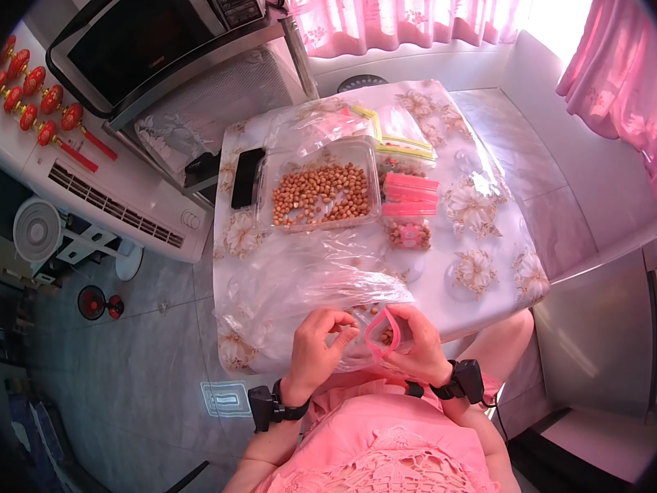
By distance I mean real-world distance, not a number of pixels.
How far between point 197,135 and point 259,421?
0.68m

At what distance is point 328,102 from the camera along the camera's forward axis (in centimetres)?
57.0

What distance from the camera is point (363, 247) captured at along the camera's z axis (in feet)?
1.34

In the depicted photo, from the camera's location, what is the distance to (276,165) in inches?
20.88

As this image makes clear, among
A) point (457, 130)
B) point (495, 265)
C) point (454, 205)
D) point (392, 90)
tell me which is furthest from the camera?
point (392, 90)

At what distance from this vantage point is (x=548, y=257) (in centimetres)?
81.6

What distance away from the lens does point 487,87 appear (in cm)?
118.2

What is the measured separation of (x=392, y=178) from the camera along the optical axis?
1.370 feet

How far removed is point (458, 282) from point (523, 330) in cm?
22.8

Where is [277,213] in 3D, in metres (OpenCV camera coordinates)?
(-0.100, -0.064, 0.484)

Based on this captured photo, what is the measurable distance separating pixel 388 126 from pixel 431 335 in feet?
1.40

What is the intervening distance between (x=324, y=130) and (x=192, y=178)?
0.63 metres

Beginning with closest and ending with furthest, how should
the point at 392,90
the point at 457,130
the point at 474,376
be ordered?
the point at 474,376, the point at 457,130, the point at 392,90

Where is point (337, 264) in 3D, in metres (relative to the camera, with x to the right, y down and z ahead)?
(0.013, 0.026, 0.368)

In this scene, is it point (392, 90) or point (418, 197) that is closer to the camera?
point (418, 197)

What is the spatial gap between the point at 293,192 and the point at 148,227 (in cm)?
74.9

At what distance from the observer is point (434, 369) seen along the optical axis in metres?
0.31

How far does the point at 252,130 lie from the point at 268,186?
208 millimetres

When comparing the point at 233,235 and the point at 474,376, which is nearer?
the point at 474,376

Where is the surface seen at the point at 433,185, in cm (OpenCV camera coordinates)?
(18.0, -10.5, 39.7)

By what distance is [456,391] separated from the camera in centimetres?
28.9

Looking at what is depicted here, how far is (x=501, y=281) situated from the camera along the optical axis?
36.9 centimetres
